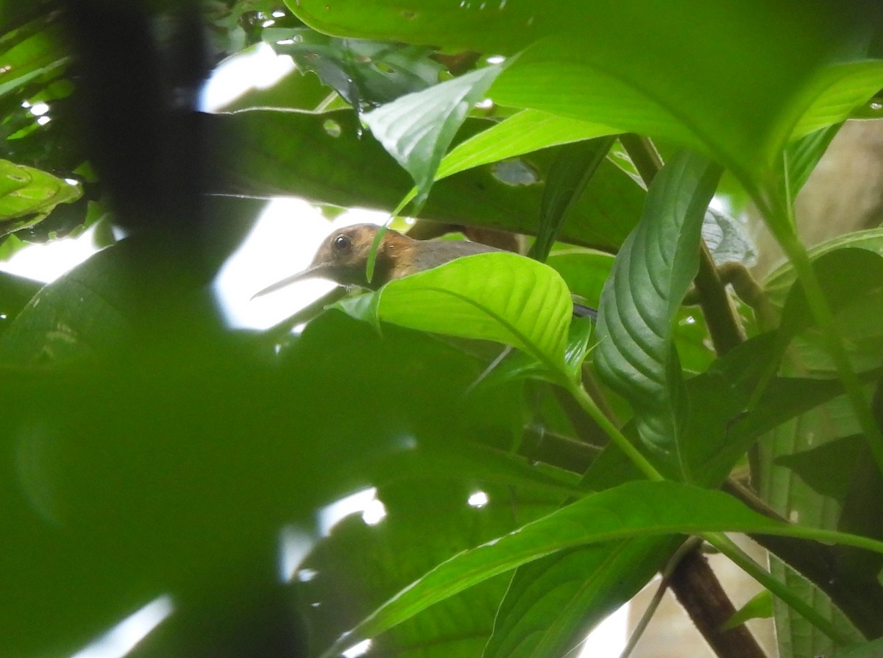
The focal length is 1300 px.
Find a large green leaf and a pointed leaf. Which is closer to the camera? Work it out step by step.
Large green leaf: at (353, 151), depth ≈ 47.5 cm
Pointed leaf: at (656, 304), depth ≈ 38.2 cm
Compare the depths: 38.2 < 47.5
Closer: pointed leaf
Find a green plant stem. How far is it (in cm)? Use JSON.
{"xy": [774, 586], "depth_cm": 37.9}
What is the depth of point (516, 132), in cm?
36.2
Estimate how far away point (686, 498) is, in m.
0.346
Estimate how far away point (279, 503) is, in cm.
24.5
